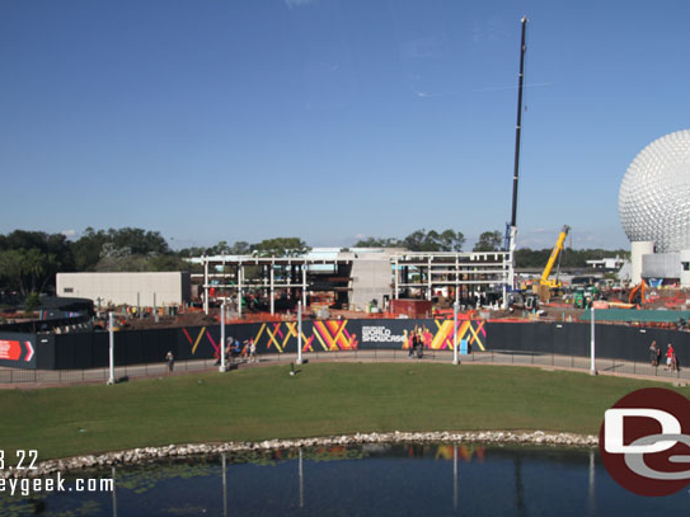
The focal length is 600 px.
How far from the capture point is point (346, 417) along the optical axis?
93.7 feet

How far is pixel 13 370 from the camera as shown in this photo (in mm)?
34075

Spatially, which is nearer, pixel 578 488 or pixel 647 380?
pixel 578 488

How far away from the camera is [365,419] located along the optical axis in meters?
28.3

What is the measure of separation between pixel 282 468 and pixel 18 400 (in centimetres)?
1441

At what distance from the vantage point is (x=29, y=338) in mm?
34777

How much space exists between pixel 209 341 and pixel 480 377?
17.4 m

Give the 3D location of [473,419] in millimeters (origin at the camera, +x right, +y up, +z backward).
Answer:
(6059, -7633, -28345)

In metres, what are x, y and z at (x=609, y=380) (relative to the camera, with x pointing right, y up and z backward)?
(14.44, -6.68, -32.96)

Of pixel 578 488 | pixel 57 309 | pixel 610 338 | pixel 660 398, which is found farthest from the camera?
pixel 57 309

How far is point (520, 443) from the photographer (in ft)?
85.7

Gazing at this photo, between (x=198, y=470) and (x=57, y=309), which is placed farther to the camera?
(x=57, y=309)

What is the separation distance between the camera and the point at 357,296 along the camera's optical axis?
78369 millimetres

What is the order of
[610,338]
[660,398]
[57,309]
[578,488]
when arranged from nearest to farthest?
[578,488] → [660,398] → [610,338] → [57,309]

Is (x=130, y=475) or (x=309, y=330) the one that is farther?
(x=309, y=330)

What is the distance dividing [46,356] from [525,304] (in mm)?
59165

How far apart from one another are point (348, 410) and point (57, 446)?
13.0 metres

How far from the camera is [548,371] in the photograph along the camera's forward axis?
35.2 meters

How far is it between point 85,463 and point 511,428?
59.5 ft

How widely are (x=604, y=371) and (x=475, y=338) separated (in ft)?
30.2

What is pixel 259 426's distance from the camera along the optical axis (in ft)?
89.3

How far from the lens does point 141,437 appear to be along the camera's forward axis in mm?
25278

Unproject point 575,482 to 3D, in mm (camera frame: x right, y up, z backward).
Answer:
(8353, -8133, -21880)
